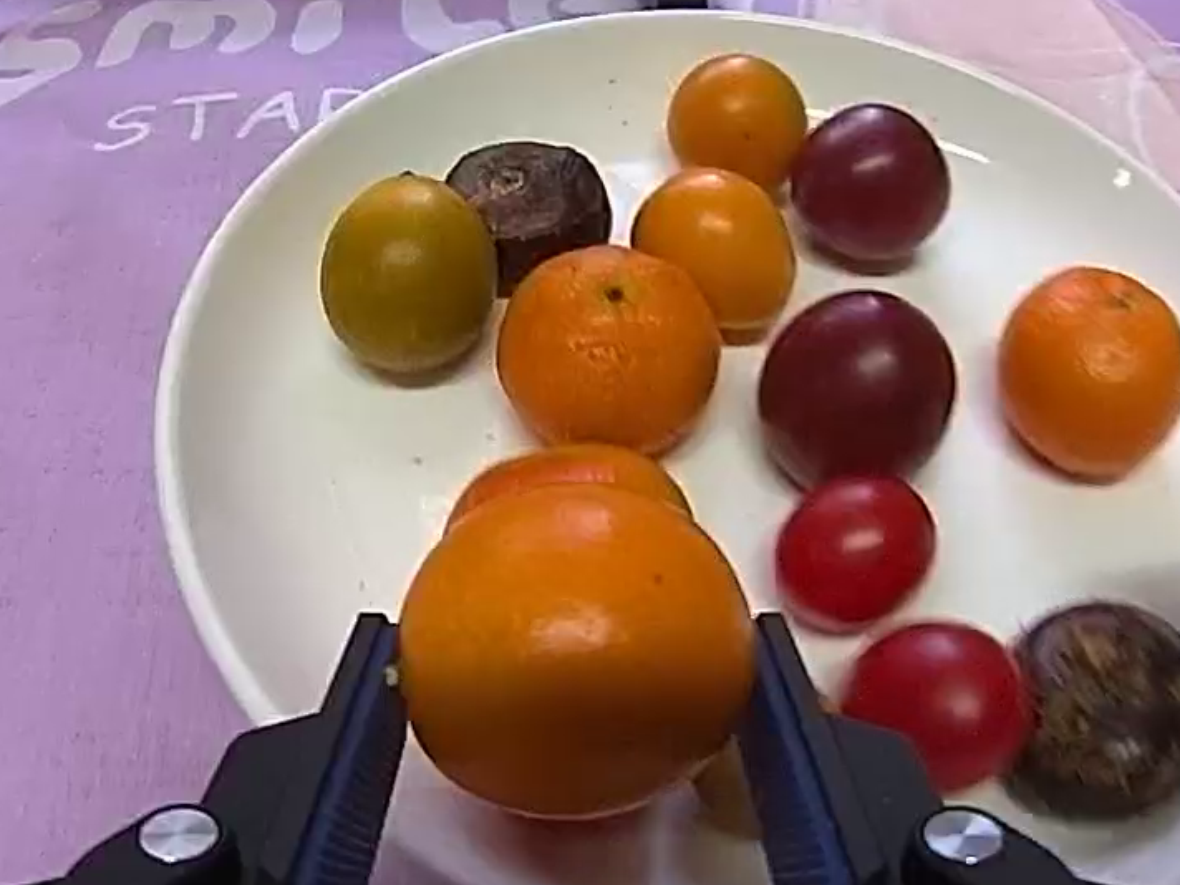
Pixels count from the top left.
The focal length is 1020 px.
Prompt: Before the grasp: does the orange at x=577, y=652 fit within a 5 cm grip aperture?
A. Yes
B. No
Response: A

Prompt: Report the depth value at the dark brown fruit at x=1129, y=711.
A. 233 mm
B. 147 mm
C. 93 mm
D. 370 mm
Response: B

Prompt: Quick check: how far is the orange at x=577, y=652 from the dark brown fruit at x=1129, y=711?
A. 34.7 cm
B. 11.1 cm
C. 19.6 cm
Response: B

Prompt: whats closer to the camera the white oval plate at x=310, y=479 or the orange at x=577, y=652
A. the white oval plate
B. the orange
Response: B

